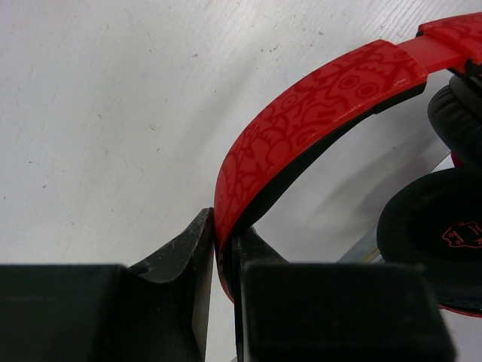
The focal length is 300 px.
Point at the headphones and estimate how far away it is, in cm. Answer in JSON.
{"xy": [431, 222], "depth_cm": 16.9}
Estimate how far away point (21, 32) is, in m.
0.215
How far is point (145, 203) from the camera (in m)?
0.263
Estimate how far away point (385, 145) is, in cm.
22.5
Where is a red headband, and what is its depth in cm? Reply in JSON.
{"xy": [380, 75], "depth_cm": 8.2}
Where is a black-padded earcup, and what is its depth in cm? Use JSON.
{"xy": [454, 122], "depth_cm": 11.2}
